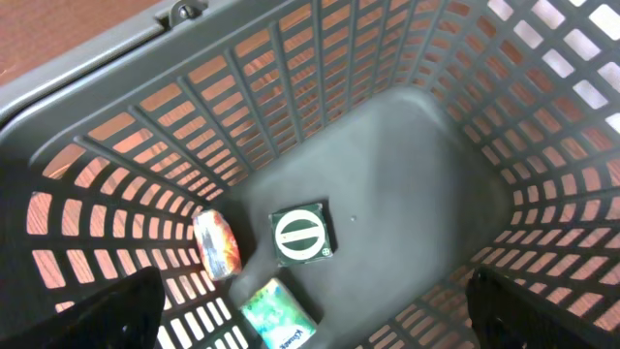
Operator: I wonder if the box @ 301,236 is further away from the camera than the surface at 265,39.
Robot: yes
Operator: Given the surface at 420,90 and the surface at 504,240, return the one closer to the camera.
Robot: surface at 504,240
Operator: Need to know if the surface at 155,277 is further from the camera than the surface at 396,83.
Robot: no
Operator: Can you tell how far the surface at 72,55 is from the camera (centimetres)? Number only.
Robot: 16.6
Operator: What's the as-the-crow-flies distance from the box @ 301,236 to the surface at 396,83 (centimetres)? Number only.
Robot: 23.7
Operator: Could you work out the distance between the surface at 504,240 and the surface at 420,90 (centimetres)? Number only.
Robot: 21.4
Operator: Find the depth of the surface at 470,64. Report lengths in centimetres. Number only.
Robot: 34.3
